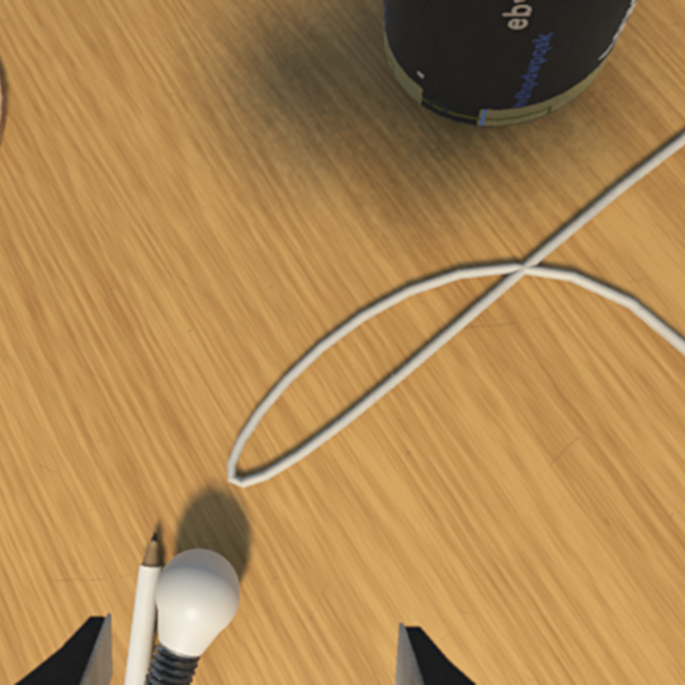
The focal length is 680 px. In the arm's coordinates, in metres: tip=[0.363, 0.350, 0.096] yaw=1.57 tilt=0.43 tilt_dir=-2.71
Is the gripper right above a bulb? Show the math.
Bulb: pixel (190, 613)
Spot straight below the gripper: (324, 561)
Gap right in the picture ≈ -0.036 m
Gap up in the picture ≈ -0.013 m
Picture right, in the arm's axes = (cos(yaw), sin(yaw)) = (cos(1.57), sin(1.57)) = (0.001, 1.000)
Picture up, in the arm's axes = (-sin(yaw), cos(yaw)) = (-1.000, 0.001)
Move = gap right × picture right + gap up × picture up = -0.036 × (0.001, 1.000) + (-0.013) × (-1.000, 0.001) = (0.013, -0.036) m
Goal = tip + move = (0.363, 0.350) + (0.013, -0.036) = (0.376, 0.314) m
Distance to move = √(0.013² + (-0.036)²) = 0.038 m
Lined up (within 0.02 m)? 0.038 ≥ 0.02, so no
